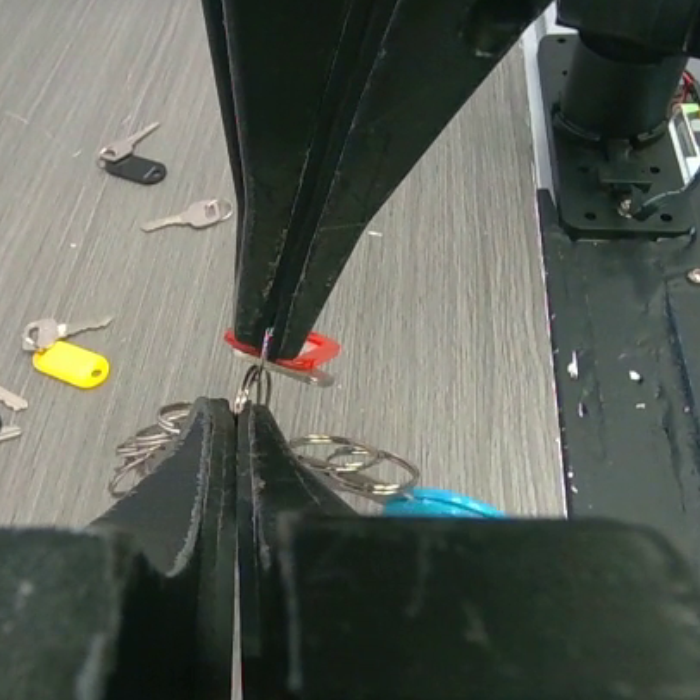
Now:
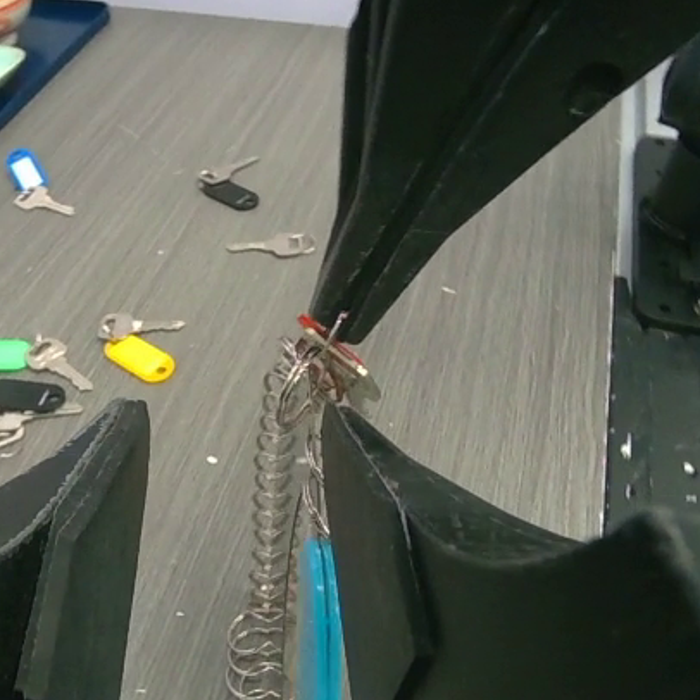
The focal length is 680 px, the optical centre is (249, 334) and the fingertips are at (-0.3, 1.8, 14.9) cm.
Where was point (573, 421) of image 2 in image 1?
[518, 348]
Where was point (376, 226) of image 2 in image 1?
[278, 231]
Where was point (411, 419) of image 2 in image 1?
[359, 377]
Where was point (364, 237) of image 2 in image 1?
[267, 245]
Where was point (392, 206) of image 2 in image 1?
[289, 205]
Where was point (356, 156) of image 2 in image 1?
[237, 155]
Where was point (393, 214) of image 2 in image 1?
[294, 214]
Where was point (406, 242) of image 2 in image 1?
[316, 243]
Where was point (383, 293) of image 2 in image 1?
[307, 304]
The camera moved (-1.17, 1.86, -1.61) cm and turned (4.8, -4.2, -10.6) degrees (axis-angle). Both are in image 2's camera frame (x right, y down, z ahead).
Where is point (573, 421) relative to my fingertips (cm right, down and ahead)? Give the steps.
In image 1: (518, 348)
Lens distortion: small
Corrected for the turn = (518, 348) rotated by (-4.8, 4.2, 10.6) degrees = (567, 462)
Parallax in y = 462 - 421 = 41 px
Pixels from centre = 462 - 334 = 128 px
Depth = (focal length × move down - pixels from centre × move ahead) / parallax = (680 × 1.86 - 128 × (-1.61)) / 41 = (1264.8 - (-206.08)) / 41 = 1470.88 / 41 = 35.9 cm
Right of the camera = (x - centre x) × depth / focal length = (573 - 249) × 35.9 / 680 = 17.1 cm
Down from the camera = (y - centre y) × depth / focal length = (421 - 334) × 35.9 / 680 = 4.6 cm
Offset = (right, down, depth) - fingertips = (17.1, 4.6, 35.9) - (-0.3, 1.8, 14.9) = (17.4, 2.8, 21.0) cm
If I closed now, would that point be between the fingertips? no
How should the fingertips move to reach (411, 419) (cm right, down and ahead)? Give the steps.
In image 1: (359, 377)
Lens distortion: small
Corrected for the turn = (359, 377) rotated by (-4.8, 4.2, 10.6) degrees = (397, 460)
Parallax in y = 460 - 419 = 41 px
Pixels from centre = 460 - 334 = 126 px
Depth = (focal length × move down - pixels from centre × move ahead) / parallax = (680 × 1.86 - 126 × (-1.61)) / 41 = (1264.8 - (-202.86)) / 41 = 1467.66 / 41 = 35.8 cm
Right of the camera = (x - centre x) × depth / focal length = (411 - 249) × 35.8 / 680 = 8.5 cm
Down from the camera = (y - centre y) × depth / focal length = (419 - 334) × 35.8 / 680 = 4.5 cm
Offset = (right, down, depth) - fingertips = (8.5, 4.5, 35.8) - (-0.3, 1.8, 14.9) = (8.8, 2.7, 20.9) cm
If I closed now, would that point be between the fingertips? no
